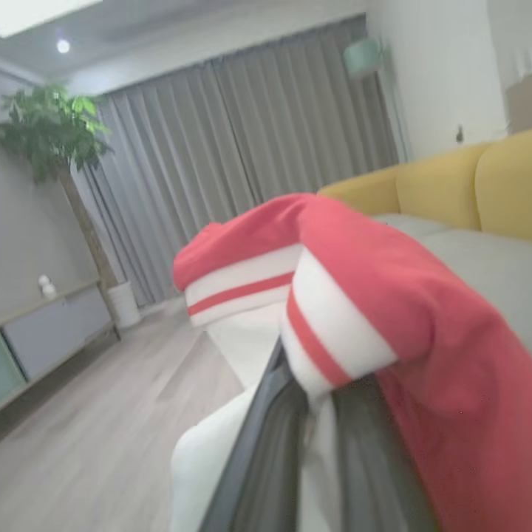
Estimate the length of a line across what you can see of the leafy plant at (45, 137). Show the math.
Real span ~ 65.3 cm
Endpoints: (33, 87), (55, 176)
Span in the image = sqrt((55 - 33)**2 + (176 - 87)**2) = 92 px
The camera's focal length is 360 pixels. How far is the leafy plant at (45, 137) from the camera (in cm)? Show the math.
Depth = focal length * real span / span in the image = 360 * 65.3 / 92 = 255.5 cm
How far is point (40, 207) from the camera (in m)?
2.802
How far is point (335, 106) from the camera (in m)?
3.502
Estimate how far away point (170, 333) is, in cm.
255.9
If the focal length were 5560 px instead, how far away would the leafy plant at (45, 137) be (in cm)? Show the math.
Depth = focal length * real span / span in the image = 5560 * 65.3 / 92 = 3946.4 cm
